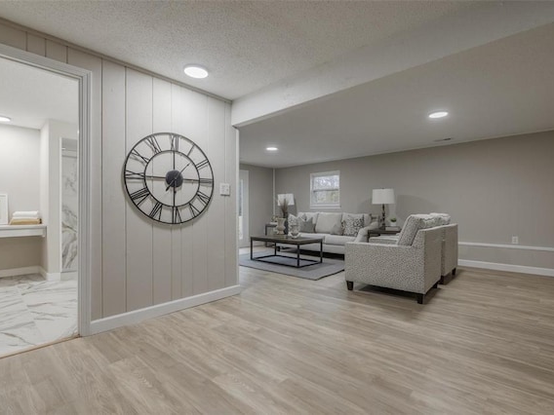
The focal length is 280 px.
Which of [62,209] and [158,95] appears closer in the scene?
[158,95]

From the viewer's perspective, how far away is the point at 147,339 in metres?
2.12

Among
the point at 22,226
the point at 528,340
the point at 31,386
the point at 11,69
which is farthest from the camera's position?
the point at 22,226

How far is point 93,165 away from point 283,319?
6.51 feet

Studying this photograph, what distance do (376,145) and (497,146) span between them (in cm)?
186

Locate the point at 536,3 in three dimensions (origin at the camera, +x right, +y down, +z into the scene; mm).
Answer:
(1432, -1125, 1508)

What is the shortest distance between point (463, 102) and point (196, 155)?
2896mm

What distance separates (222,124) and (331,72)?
1306 mm

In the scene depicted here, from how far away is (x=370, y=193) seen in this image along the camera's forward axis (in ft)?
19.8

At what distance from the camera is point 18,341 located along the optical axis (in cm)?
215

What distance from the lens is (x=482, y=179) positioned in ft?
15.0

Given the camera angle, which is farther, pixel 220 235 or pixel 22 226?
pixel 22 226

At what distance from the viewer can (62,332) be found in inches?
90.3

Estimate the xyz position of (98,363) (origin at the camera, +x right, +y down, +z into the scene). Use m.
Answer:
(-1.10, 0.97, 1.79)

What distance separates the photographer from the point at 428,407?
134 centimetres

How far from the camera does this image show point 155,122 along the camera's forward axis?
8.42ft

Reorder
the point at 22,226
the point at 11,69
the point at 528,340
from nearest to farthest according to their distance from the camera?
the point at 528,340
the point at 11,69
the point at 22,226

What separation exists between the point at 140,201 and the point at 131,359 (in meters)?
1.23

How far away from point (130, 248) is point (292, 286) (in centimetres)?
190

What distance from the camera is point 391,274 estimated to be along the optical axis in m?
2.99

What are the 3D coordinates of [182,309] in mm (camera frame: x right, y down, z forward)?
(-887, 965, 2715)

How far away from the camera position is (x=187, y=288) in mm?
2777
